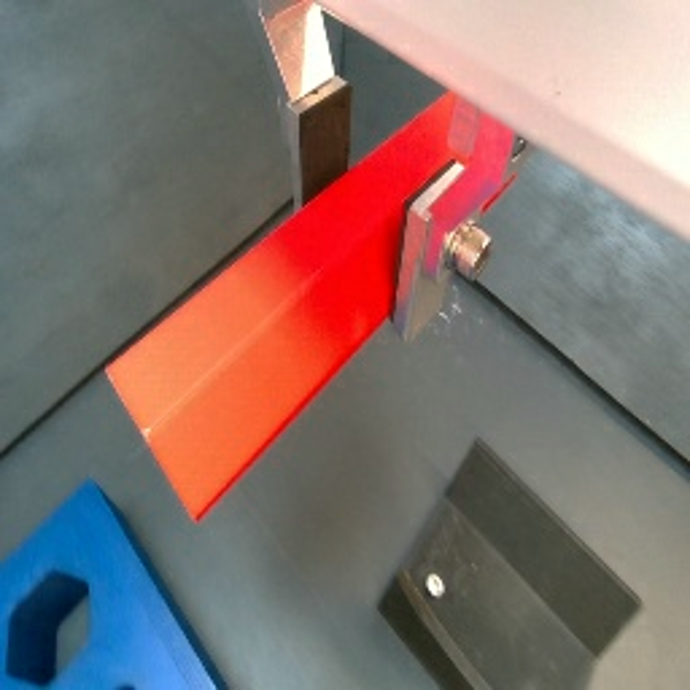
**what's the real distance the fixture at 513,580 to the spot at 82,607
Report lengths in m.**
0.282

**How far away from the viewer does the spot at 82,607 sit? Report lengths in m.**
0.265

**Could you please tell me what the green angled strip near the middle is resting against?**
There's no green strip; it's red-orange.

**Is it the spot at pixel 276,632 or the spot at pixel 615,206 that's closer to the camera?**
spot at pixel 276,632

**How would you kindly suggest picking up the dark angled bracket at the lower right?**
Grip its upright wall gently.

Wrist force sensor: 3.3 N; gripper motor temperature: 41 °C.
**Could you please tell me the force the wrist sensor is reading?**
It reads 3.3 N.

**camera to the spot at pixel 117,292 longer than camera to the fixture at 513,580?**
Yes.

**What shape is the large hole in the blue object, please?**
It's hexagonal.

